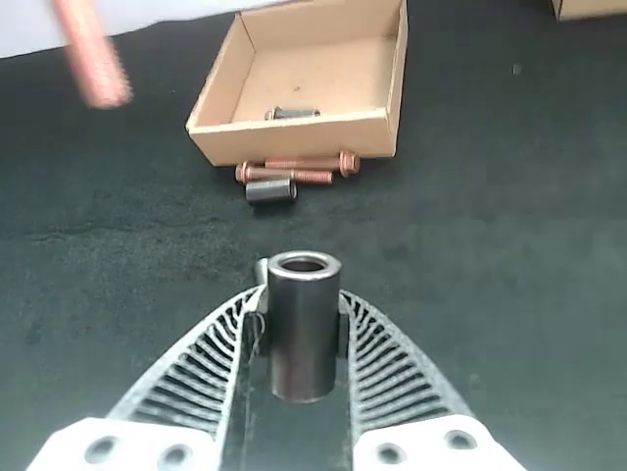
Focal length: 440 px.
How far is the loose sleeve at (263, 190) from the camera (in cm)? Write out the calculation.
Actual size ≈ 3.8 cm
Endpoints: (245, 192), (295, 188)
Size in pixels = sqrt((295 - 245)^2 + (192 - 188)^2) = 50 px
Depth = focal length * actual size / size in pixels = 440 * 3.8 / 50 = 33.4 cm
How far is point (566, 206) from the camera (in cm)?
25.9
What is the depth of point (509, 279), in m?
0.245
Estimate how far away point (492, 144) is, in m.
0.300
